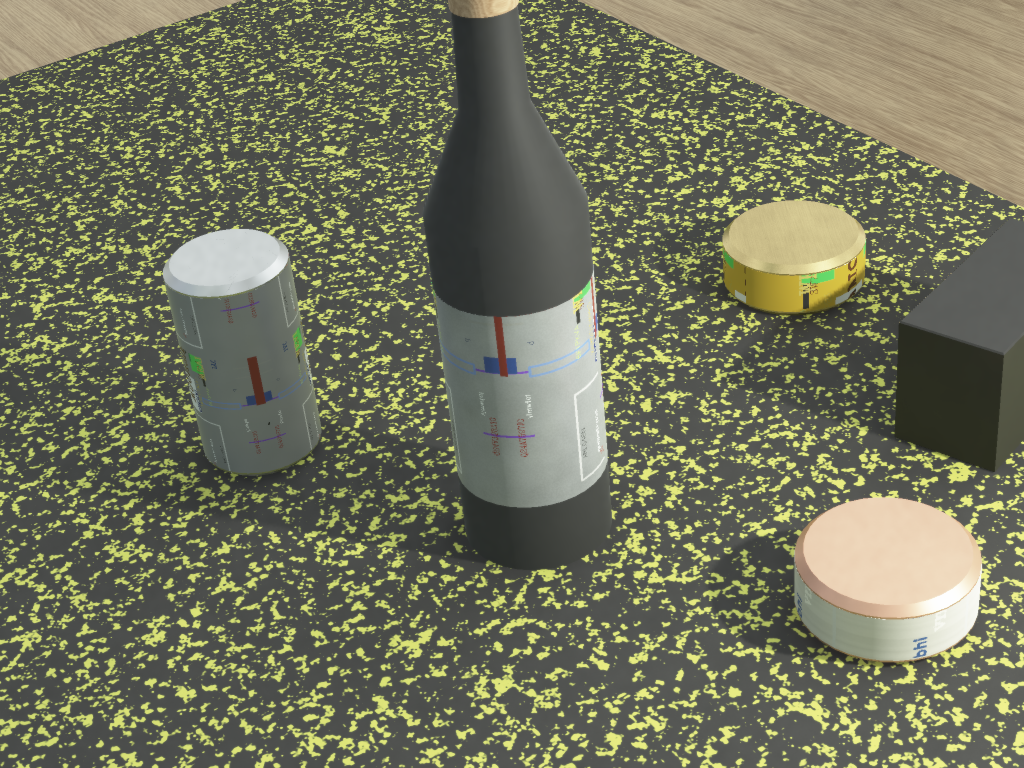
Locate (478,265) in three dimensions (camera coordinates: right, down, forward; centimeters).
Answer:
(-1.5, -5.3, 79.1)

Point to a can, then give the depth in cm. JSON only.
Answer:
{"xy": [243, 350], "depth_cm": 92.4}

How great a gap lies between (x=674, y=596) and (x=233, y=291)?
10.61 inches

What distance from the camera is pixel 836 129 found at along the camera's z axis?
49.12 inches

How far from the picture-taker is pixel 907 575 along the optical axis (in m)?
0.809

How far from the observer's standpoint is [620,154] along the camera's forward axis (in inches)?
49.06

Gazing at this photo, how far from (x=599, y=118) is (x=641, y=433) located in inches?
15.30

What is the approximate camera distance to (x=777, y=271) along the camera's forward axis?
1039 mm

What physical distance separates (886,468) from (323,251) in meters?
0.421

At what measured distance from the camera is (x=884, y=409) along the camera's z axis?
0.973m

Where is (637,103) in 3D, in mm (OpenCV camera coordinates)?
(92, -206, 1310)

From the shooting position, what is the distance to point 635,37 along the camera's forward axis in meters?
1.407

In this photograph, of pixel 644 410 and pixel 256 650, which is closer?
pixel 256 650

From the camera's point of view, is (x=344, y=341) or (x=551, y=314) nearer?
(x=551, y=314)

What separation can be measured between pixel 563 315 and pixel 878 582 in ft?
0.613

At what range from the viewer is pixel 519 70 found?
768mm

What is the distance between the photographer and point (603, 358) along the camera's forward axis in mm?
1038

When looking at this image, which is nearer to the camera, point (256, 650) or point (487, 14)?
point (487, 14)
